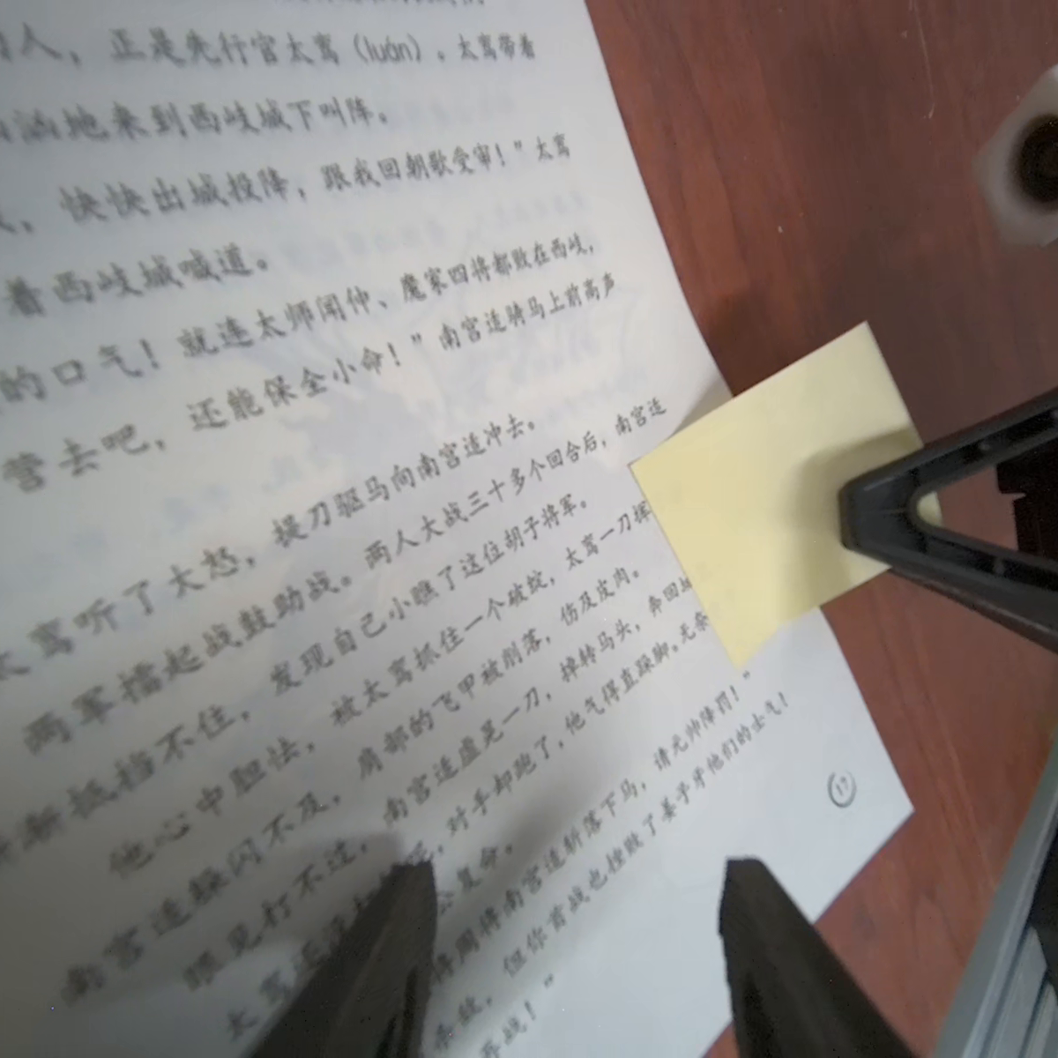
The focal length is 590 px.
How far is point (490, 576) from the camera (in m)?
0.110
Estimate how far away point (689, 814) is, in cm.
13.6
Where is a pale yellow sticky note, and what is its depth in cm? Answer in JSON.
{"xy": [776, 486], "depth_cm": 14.8}
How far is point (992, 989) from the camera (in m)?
0.225
